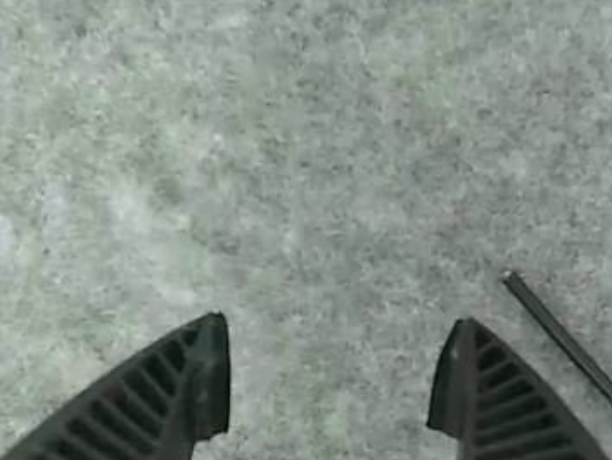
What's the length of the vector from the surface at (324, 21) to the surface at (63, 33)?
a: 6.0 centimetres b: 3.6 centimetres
a
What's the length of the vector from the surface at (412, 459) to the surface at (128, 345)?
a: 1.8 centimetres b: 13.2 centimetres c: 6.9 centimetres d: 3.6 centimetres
c
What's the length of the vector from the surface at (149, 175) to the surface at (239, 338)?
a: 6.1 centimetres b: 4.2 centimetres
b
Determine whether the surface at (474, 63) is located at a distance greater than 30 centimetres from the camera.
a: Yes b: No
b
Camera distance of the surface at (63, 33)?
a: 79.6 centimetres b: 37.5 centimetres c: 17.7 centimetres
c
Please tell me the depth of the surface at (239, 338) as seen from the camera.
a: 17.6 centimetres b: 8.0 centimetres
a
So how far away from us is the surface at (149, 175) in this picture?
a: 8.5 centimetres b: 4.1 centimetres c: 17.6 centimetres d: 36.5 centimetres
c
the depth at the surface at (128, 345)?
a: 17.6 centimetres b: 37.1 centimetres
a
